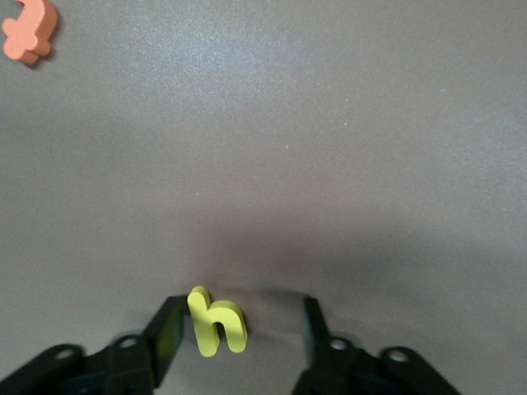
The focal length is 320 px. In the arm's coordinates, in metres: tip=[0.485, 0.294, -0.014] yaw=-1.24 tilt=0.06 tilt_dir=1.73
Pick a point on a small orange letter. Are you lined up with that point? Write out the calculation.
Small orange letter: at (28, 33)
Where the gripper would land: (244, 314)
Offset right in the image ≈ -0.091 m
Offset up in the image ≈ 0.135 m
Image right, in the arm's axes = (cos(yaw), sin(yaw)) = (cos(-1.24), sin(-1.24)) = (0.325, -0.946)
Image up, in the arm's axes = (-sin(yaw), cos(yaw)) = (0.946, 0.325)
Move = offset right × image right + offset up × image up = -0.091 × (0.325, -0.946) + 0.135 × (0.946, 0.325) = (0.098, 0.130) m
Goal = tip + move = (0.485, 0.294) + (0.098, 0.130) = (0.583, 0.424) m
Length of the move = √(0.098² + 0.130²) = 0.163 m
Lined up (within 0.02 m)? 0.163 ≥ 0.02, so no
